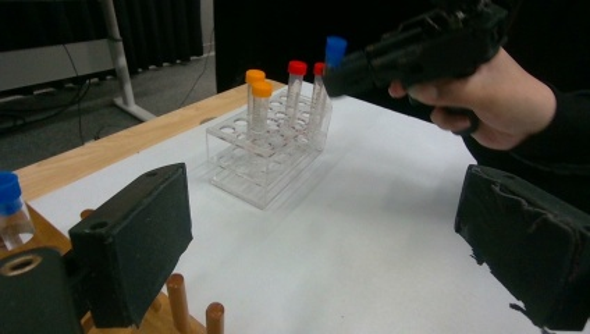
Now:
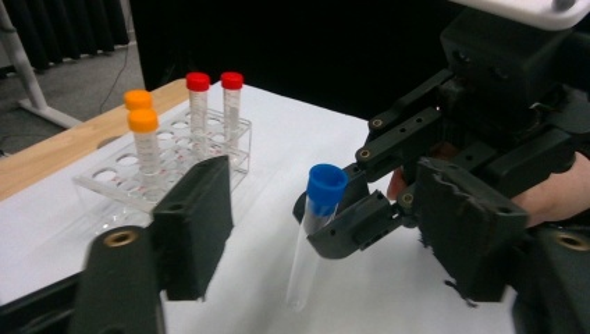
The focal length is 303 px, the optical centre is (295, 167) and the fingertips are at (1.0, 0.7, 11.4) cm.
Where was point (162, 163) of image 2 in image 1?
[267, 126]
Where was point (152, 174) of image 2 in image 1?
[260, 133]
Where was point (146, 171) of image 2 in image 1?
[256, 130]
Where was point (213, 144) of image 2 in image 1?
[303, 119]
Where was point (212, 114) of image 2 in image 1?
[301, 98]
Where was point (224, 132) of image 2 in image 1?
[310, 112]
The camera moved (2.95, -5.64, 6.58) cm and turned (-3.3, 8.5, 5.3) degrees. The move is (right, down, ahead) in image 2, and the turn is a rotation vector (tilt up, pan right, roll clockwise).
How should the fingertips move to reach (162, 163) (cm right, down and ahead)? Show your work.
In image 1: (267, 126)
Lens distortion: small
Corrected for the turn = (267, 126) rotated by (3.3, -8.5, -5.3) degrees = (216, 112)
Disparity in x = 216 − 162 = 54 px
Pixels from centre = 216 − 295 = -79 px
Depth = (focal length × move right − pixels from centre × move ahead) / disparity = (303 × 2.95 − (-79) × 6.58) / 54 = (893.85 − (-519.82)) / 54 = 1413.67 / 54 = 26.2 cm
Right of the camera = (x − centre x) × depth / focal length = (162 − 295) × 26.2 / 303 = -11.5 cm
Down from the camera = (y − centre y) × depth / focal length = (163 − 167) × 26.2 / 303 = -0.3 cm
From the fingertips = (right, down, depth) − fingertips = (-11.5, -0.3, 26.2) − (1.0, 0.7, 11.4) = (-12.5, -1.0, 14.8) cm
Between the fingers? no
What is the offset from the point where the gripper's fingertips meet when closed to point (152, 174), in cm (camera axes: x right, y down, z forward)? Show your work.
In image 1: (260, 133)
Lens distortion: small
Corrected for the turn = (260, 133) rotated by (3.3, -8.5, -5.3) degrees = (209, 120)
Disparity in x = 209 − 152 = 57 px
Pixels from centre = 209 − 295 = -86 px
Depth = (focal length × move right − pixels from centre × move ahead) / disparity = (303 × 2.95 − (-86) × 6.58) / 57 = (893.85 − (-565.88)) / 57 = 1459.73 / 57 = 25.6 cm
Right of the camera = (x − centre x) × depth / focal length = (152 − 295) × 25.6 / 303 = -12.1 cm
Down from the camera = (y − centre y) × depth / focal length = (174 − 167) × 25.6 / 303 = 0.6 cm
From the fingertips = (right, down, depth) − fingertips = (-12.1, 0.6, 25.6) − (1.0, 0.7, 11.4) = (-13.1, -0.1, 14.2) cm
Between the fingers? no
